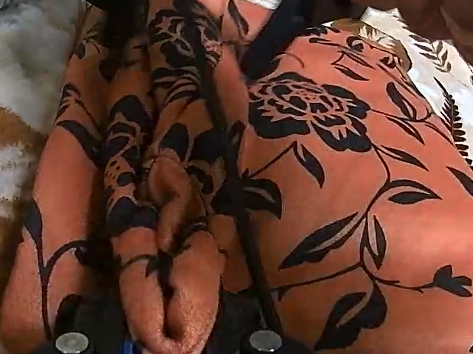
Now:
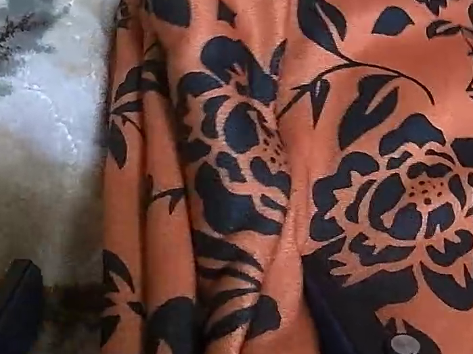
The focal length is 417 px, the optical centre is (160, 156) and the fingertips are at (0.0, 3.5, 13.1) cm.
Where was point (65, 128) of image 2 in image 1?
[45, 50]
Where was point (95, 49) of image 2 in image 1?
[71, 18]
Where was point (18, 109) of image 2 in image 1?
[19, 35]
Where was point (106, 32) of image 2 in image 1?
[79, 10]
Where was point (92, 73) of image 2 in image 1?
[67, 29]
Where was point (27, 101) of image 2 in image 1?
[26, 31]
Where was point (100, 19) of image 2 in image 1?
[76, 2]
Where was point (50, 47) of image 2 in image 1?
[45, 8]
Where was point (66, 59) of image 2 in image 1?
[54, 17]
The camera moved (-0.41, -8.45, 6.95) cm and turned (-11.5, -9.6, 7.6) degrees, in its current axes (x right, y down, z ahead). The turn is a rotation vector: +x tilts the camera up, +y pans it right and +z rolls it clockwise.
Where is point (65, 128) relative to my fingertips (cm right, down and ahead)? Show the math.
In image 1: (45, 50)
Lens distortion: small
Without the rotation = (45, 50) rotated by (11.5, 9.6, -7.6) degrees = (93, -27)
Parallax in y = -27 - 128 = -155 px
Pixels from centre = -27 - 156 = -183 px
Depth = (focal length * move down - pixels from centre * move ahead) / parallax = (417 * (-8.45) - (-183) * 6.95) / (-155) = (-3523.65 - (-1271.85)) / (-155) = -2251.8 / (-155) = 14.5 cm
Right of the camera = (x - centre x) * depth / focal length = (65 - 160) * 14.5 / 417 = -3.3 cm
Down from the camera = (y - centre y) * depth / focal length = (128 - 156) * 14.5 / 417 = -1.0 cm
Offset = (right, down, depth) - fingertips = (-3.3, -1.0, 14.5) - (0.0, 3.5, 13.1) = (-3.3, -4.5, 1.4) cm
Is that point where the fingertips would close? no
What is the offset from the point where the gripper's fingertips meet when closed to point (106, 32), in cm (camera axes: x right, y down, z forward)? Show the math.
In image 1: (79, 10)
Lens distortion: too large to triangulate
Estimated depth: about 16.0 cm
Right of the camera = (x - centre x) * depth / focal length = (106 - 160) * 16.0 / 417 = -2.1 cm
Down from the camera = (y - centre y) * depth / focal length = (32 - 156) * 16.0 / 417 = -4.8 cm
Offset = (right, down, depth) - fingertips = (-2.1, -4.8, 16.0) - (0.0, 3.5, 13.1) = (-2.1, -8.3, 2.9) cm
Is that point where the fingertips would close? no
